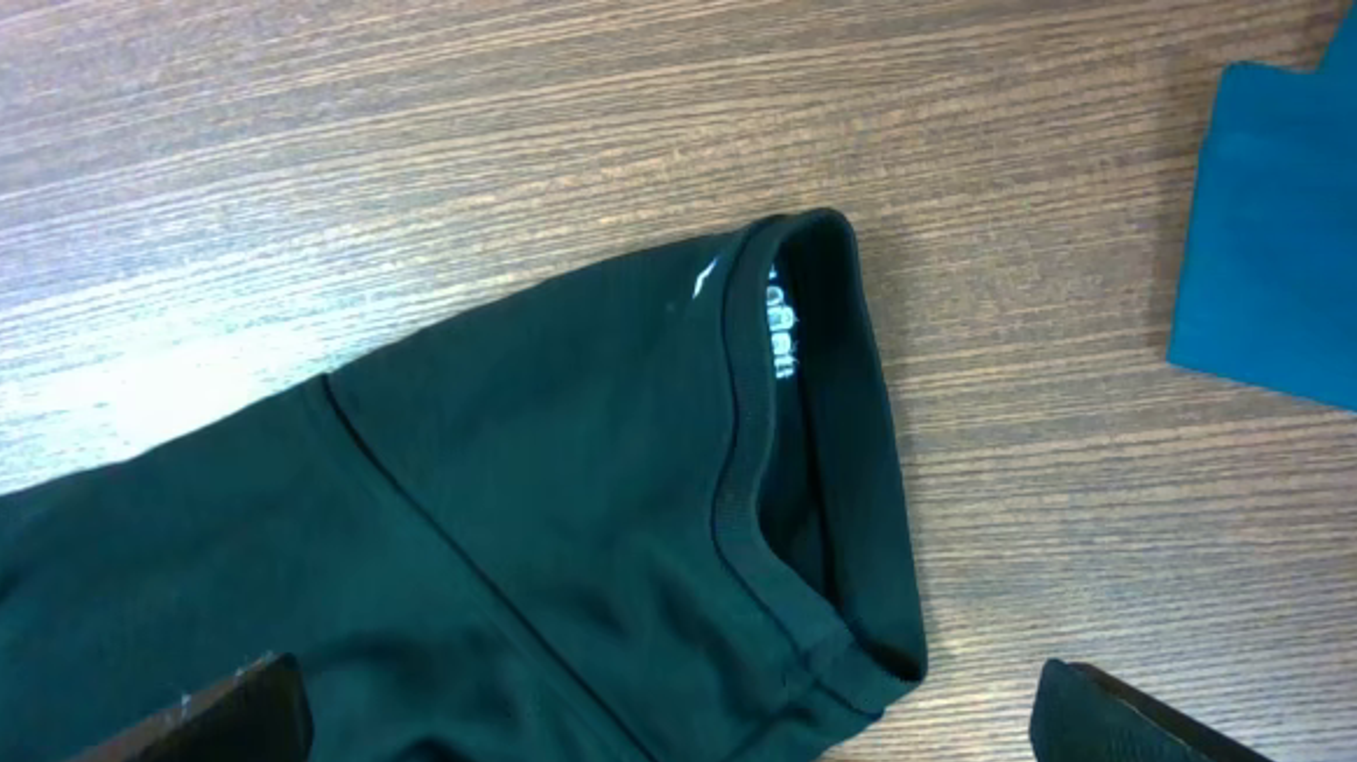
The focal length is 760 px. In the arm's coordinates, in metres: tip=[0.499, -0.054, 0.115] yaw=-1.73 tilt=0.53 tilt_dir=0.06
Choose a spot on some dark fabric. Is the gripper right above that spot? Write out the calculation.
Dark fabric: pixel (458, 523)
Going straight down, the gripper lands at: (742, 577)
Error right in the image ≈ -0.084 m
Error up in the image ≈ 0.015 m
Image right, in the arm's axes = (cos(yaw), sin(yaw)) = (cos(-1.73), sin(-1.73)) = (-0.159, -0.987)
Image up, in the arm's axes = (-sin(yaw), cos(yaw)) = (0.987, -0.159)
Move = error right * image right + error up * image up = -0.084 * (-0.159, -0.987) + 0.015 * (0.987, -0.159) = (0.028, 0.081) m
Goal = tip + move = (0.499, -0.054) + (0.028, 0.081) = (0.527, 0.027) m
Length of the move = sqrt(0.028^2 + 0.081^2) = 0.086 m
Lined up (within 0.02 m)? 0.086 >= 0.02, so no
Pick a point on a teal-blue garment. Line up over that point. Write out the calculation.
Teal-blue garment: pixel (1309, 294)
Going straight down, the gripper lands at: (742, 577)
Error right in the image ≈ 0.146 m
Error up in the image ≈ 0.075 m
Image right, in the arm's axes = (cos(yaw), sin(yaw)) = (cos(-1.73), sin(-1.73)) = (-0.159, -0.987)
Image up, in the arm's axes = (-sin(yaw), cos(yaw)) = (0.987, -0.159)
Move = error right * image right + error up * image up = 0.146 * (-0.159, -0.987) + 0.075 * (0.987, -0.159) = (0.051, -0.156) m
Goal = tip + move = (0.499, -0.054) + (0.051, -0.156) = (0.550, -0.210) m
Length of the move = sqrt(0.051^2 + (-0.156)^2) = 0.164 m
Lined up already (within 0.02 m)? 0.164 >= 0.02, so no
